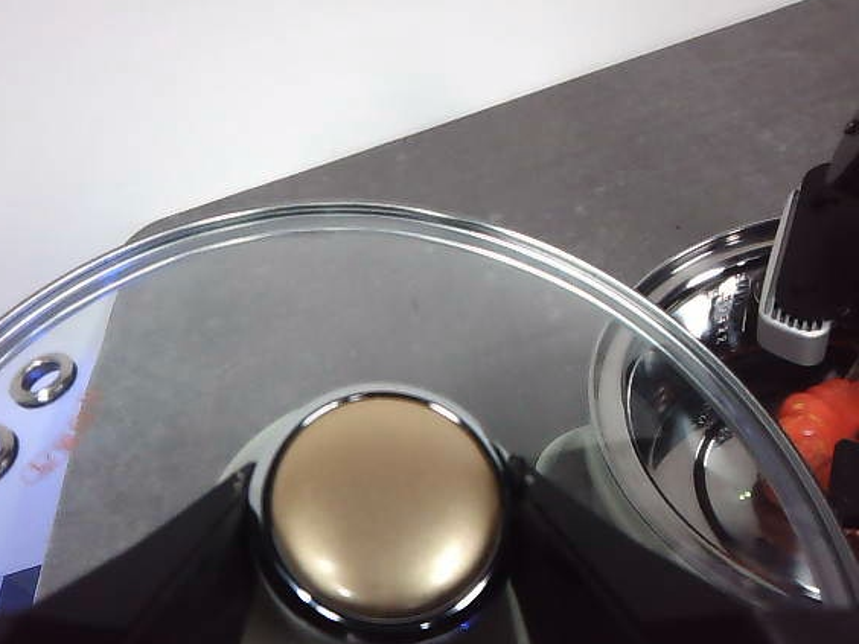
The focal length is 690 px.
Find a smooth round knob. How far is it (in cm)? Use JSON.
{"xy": [387, 486], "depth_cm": 10.6}
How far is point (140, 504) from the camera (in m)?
0.576
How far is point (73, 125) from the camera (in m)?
0.772
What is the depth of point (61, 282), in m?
0.199
